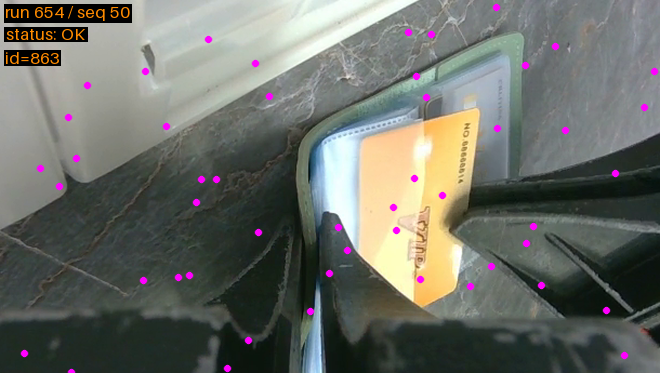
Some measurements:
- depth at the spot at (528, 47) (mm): 229
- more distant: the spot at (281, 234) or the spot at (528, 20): spot at (528, 20)
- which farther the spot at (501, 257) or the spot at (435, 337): spot at (501, 257)
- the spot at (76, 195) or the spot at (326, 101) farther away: spot at (326, 101)
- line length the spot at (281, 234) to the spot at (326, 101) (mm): 49
